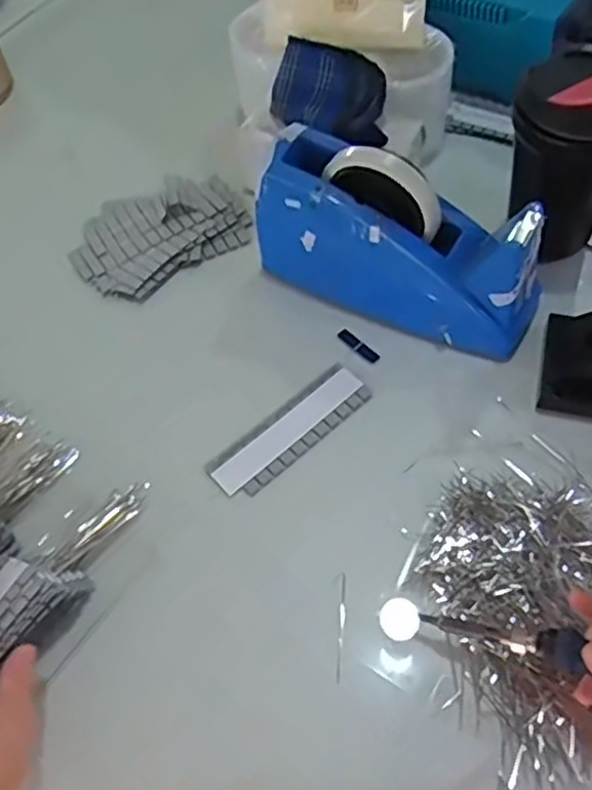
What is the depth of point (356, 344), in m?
0.547
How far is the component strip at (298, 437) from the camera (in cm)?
51.4
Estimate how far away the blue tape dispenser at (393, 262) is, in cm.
52.2
